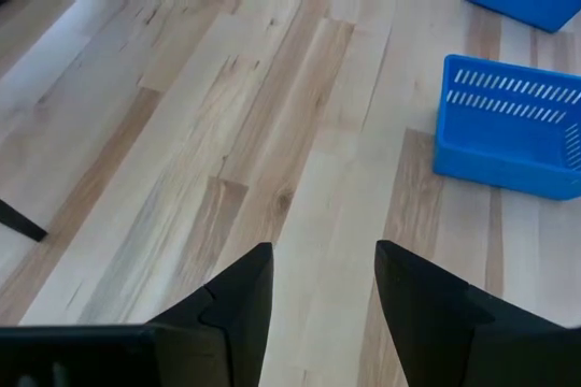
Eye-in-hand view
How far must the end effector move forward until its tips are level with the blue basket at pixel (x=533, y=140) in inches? ~10.4 in
